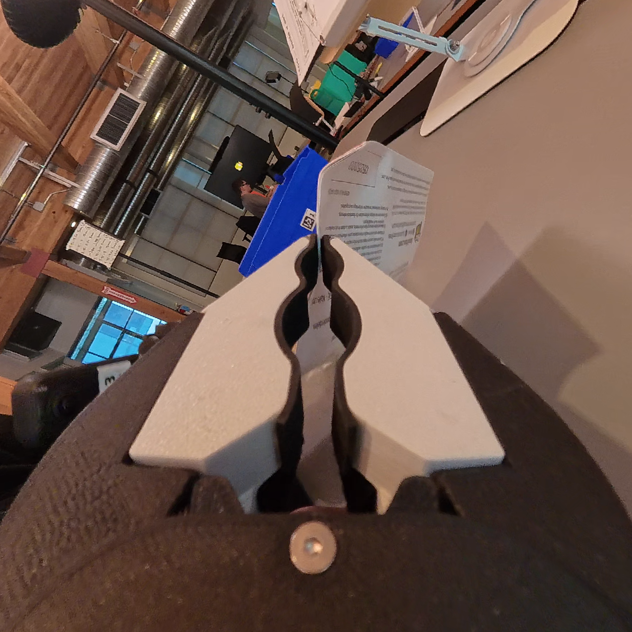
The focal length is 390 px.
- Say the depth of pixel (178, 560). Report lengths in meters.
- 0.052 m
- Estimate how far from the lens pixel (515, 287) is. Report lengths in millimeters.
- 262 mm
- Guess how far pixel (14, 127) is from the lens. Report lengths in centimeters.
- 369.6 cm
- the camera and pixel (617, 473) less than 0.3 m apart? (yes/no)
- yes
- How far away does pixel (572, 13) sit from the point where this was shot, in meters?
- 0.313 m
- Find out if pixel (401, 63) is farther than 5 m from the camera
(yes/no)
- no
